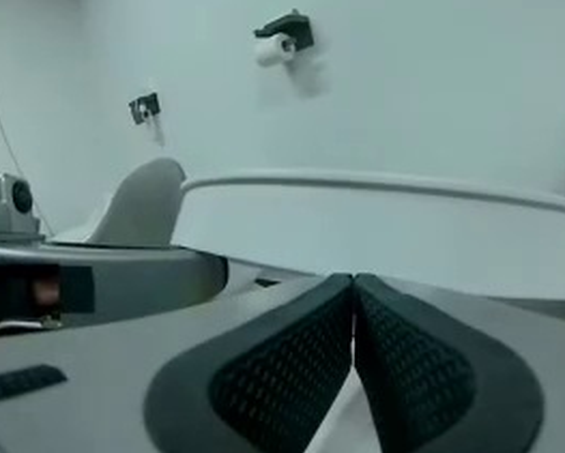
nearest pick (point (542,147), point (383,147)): point (542,147)
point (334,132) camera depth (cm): 98.4
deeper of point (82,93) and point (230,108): point (82,93)
